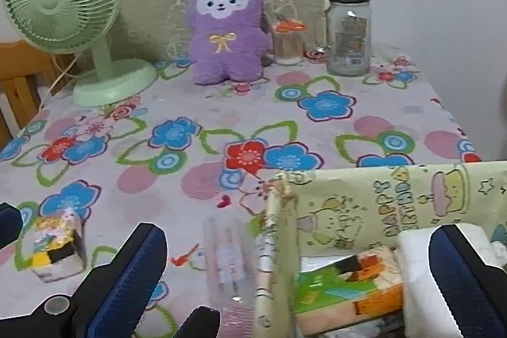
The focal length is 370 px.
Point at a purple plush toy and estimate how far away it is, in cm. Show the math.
Pixel: (228, 24)
Endpoints: (189, 26), (262, 22)
Span in the image = sqrt((262 - 189)**2 + (26 - 22)**2) = 73 px
Actual span ~ 12.7 cm
Distance from the camera = focal length * actual span / span in the image = 370 * 12.7 / 73 = 64.4 cm
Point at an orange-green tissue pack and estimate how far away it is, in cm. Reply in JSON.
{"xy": [348, 293], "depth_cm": 21.4}
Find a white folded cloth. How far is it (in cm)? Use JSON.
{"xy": [423, 287], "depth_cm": 18.7}
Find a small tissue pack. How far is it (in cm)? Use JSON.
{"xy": [58, 245], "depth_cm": 29.0}
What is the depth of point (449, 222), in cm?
27.0
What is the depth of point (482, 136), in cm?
87.5
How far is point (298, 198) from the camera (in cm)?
25.8
